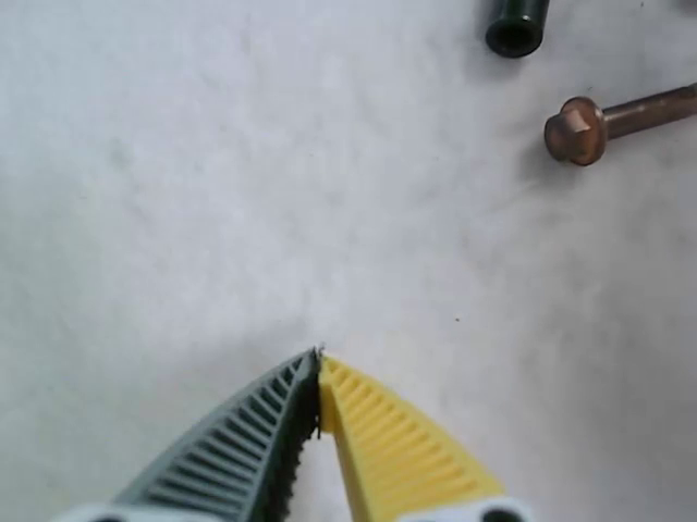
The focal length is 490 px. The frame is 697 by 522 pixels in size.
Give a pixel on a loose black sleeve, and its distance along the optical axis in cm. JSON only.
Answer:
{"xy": [515, 24], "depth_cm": 16.2}

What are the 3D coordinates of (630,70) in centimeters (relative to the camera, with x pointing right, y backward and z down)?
(9.4, -16.5, -6.4)

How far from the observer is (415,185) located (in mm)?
159

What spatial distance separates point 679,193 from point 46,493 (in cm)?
20.9

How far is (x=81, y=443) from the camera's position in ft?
0.469

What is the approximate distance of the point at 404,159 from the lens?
161 mm

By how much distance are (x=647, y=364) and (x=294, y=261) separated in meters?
0.108

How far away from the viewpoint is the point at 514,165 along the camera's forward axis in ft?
0.522

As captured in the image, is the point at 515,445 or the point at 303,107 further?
the point at 303,107

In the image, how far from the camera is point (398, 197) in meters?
0.158

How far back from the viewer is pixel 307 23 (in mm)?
176

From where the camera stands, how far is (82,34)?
0.179 metres

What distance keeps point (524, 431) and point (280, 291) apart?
0.267 ft

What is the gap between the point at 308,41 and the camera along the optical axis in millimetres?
174

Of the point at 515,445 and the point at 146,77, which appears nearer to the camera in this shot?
the point at 515,445

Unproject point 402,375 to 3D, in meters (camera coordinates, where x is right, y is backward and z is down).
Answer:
(0.015, -0.144, 0.033)

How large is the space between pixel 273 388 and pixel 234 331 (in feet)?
0.126
